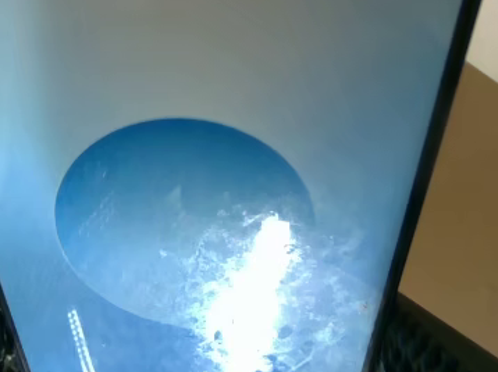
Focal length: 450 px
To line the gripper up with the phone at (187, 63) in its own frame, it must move six centimetres up.
